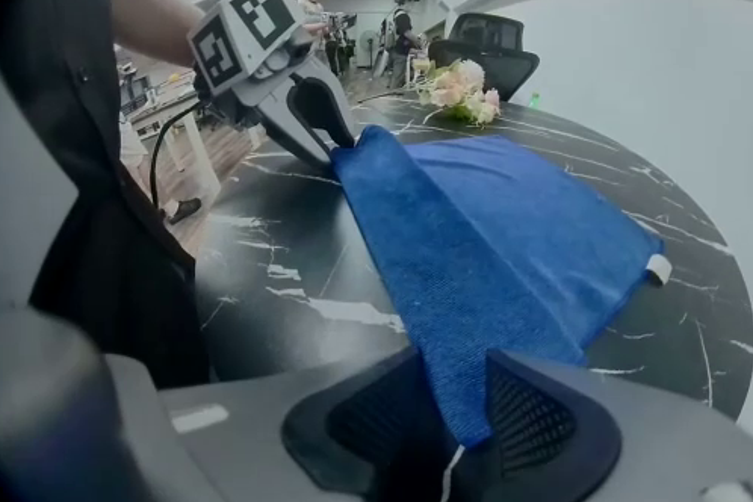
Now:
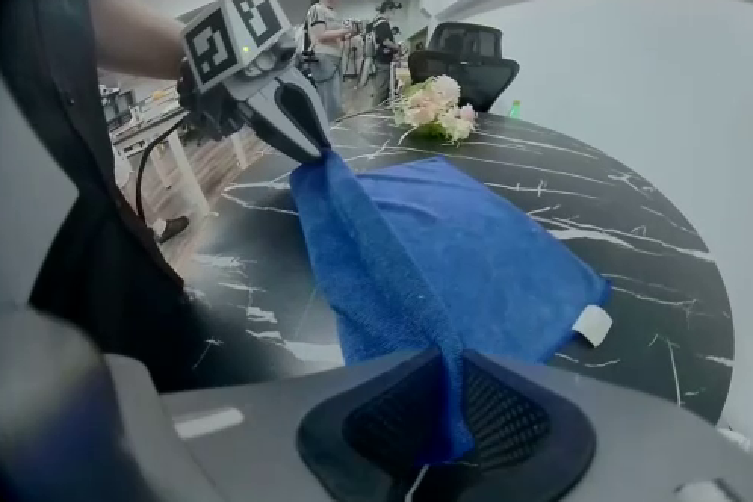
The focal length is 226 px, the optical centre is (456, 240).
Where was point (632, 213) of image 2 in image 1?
[655, 203]
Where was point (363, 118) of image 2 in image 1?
[384, 100]
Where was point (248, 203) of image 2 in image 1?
[271, 169]
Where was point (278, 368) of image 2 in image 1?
[300, 327]
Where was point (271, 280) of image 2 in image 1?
[295, 239]
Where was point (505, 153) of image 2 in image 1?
[529, 138]
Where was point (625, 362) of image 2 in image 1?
[660, 337]
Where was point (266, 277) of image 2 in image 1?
[290, 236]
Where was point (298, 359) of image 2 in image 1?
[323, 317]
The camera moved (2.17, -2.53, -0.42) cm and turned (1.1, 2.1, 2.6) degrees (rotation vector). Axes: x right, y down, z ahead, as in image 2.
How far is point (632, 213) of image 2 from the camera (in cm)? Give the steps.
Match in image 1: (655, 203)
Lens distortion: too large to triangulate
Estimated depth ≈ 29.7 cm
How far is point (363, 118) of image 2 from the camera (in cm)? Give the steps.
Match in image 1: (384, 100)
Lens distortion: too large to triangulate
Estimated depth ≈ 48.9 cm
